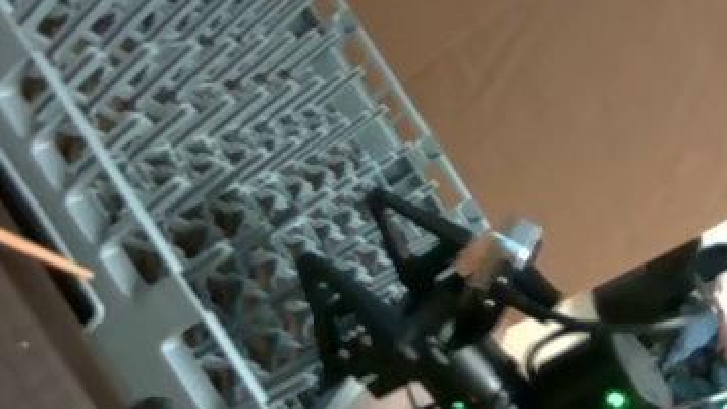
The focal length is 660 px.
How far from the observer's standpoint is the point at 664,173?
2.844 ft

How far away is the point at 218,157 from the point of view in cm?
62.1

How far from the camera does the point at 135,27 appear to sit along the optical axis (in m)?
0.62

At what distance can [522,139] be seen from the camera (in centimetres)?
92.8

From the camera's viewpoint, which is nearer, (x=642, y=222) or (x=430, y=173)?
(x=430, y=173)

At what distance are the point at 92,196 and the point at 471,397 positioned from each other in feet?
0.86

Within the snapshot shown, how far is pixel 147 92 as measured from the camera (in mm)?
580

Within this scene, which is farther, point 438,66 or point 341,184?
point 438,66

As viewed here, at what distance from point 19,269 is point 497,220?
68.6 centimetres

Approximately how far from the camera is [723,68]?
0.81 m

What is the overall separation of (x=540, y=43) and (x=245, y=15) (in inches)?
15.49

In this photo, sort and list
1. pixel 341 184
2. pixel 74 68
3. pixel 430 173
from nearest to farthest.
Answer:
pixel 74 68, pixel 341 184, pixel 430 173

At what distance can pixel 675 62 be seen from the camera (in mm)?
827

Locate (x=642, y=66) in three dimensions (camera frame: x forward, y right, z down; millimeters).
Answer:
(842, 364, -181)

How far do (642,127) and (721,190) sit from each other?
0.13m

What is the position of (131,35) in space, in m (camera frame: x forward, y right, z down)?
(0.611, -0.210, -0.154)

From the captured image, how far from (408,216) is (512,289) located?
0.10 metres

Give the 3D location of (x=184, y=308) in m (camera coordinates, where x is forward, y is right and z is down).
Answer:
(0.403, -0.107, 0.062)

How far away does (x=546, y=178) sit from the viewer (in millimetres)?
930

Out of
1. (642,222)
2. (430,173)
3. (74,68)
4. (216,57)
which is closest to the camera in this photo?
(74,68)

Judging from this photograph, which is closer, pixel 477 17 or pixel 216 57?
pixel 216 57

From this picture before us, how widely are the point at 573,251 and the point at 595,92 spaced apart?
22.9cm

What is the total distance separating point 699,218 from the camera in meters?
0.86
